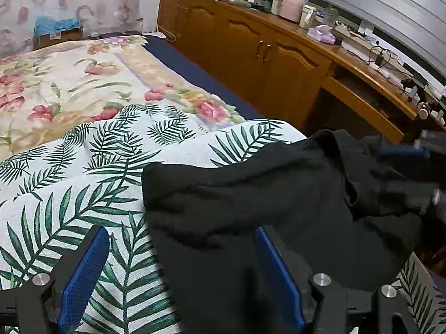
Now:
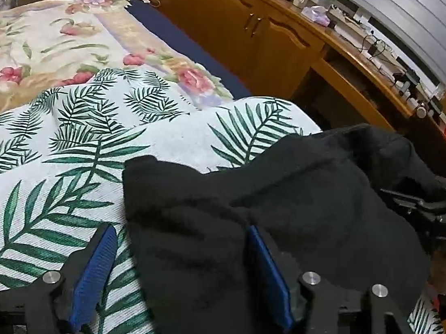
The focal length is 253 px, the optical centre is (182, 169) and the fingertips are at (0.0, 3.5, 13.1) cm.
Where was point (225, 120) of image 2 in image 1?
[222, 140]
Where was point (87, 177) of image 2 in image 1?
[119, 182]
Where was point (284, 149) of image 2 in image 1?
[266, 153]
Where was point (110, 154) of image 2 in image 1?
[135, 167]
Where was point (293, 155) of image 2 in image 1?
[273, 156]
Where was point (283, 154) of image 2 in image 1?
[265, 156]
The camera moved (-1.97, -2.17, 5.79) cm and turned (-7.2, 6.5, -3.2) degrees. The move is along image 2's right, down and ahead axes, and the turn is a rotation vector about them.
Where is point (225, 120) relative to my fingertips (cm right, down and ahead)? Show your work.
Match in image 1: (222, 140)
Lens distortion: small
Without the rotation = (222, 140) rotated by (7.2, -6.5, 3.2) degrees = (196, 109)
Parallax in x = 196 - 225 = -29 px
Pixels from centre = 196 - 182 = 14 px
Depth = (focal length · move right - pixels from centre · move ahead) / parallax = (253 · (-1.97) - 14 · 5.79) / (-29) = (-498.41 - 81.06) / (-29) = -579.47 / (-29) = 20.0 cm
Right of the camera = (x - centre x) · depth / focal length = (225 - 182) · 20.0 / 253 = 3.4 cm
Down from the camera = (y - centre y) · depth / focal length = (120 - 169) · 20.0 / 253 = -3.9 cm
Offset = (right, down, depth) - fingertips = (3.4, -3.9, 20.0) - (0.0, 3.5, 13.1) = (3.4, -7.4, 6.9) cm
If I closed now, would that point be between the fingertips? no
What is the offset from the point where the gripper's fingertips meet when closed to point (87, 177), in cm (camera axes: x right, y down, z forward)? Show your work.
Match in image 1: (119, 182)
Lens distortion: small
Without the rotation = (119, 182) rotated by (7.2, -6.5, 3.2) degrees = (88, 146)
Parallax in y = 146 - 177 = -31 px
Pixels from centre = 146 - 169 = -23 px
Depth = (focal length · move down - pixels from centre · move ahead) / parallax = (253 · (-2.17) - (-23) · 5.79) / (-31) = (-549.01 - (-133.17)) / (-31) = -415.84 / (-31) = 13.4 cm
Right of the camera ≈ -5.3 cm
Down from the camera ≈ 0.5 cm
Offset = (right, down, depth) - fingertips = (-5.3, 0.5, 13.4) - (0.0, 3.5, 13.1) = (-5.3, -3.0, 0.3) cm
If I closed now, would that point be between the fingertips? no
